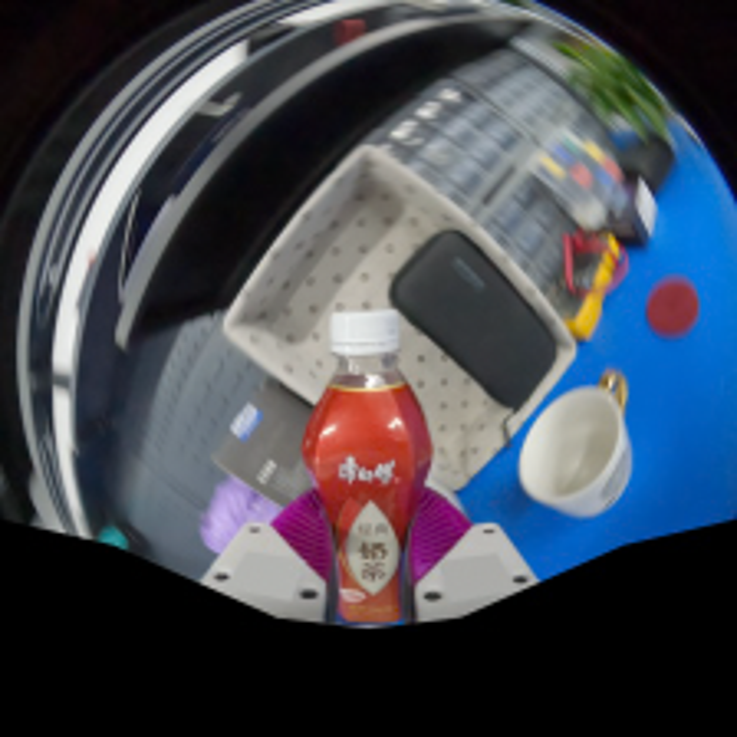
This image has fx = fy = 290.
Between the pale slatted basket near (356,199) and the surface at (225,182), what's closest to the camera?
the surface at (225,182)
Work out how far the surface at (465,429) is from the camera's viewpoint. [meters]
0.394 meters
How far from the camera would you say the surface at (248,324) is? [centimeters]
29.7 centimeters
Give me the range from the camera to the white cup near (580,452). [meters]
0.196 meters
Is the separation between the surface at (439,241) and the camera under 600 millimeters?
yes
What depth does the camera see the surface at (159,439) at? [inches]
23.8 inches
